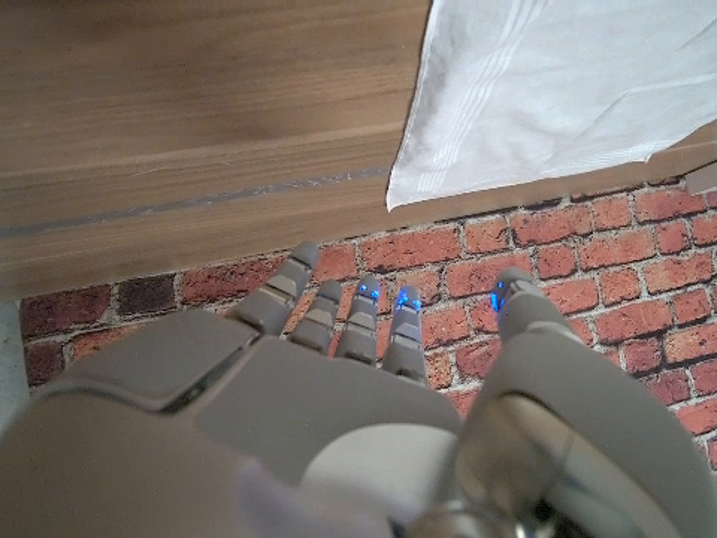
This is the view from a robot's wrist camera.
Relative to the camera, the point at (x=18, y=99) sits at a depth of 7.2 inches.
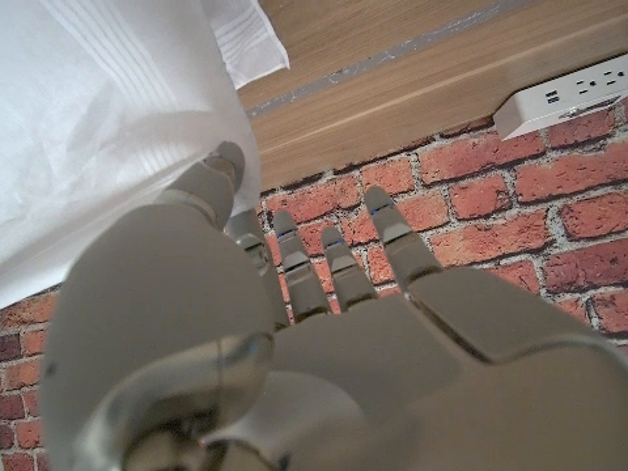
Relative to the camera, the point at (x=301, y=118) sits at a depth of 13.9 inches.
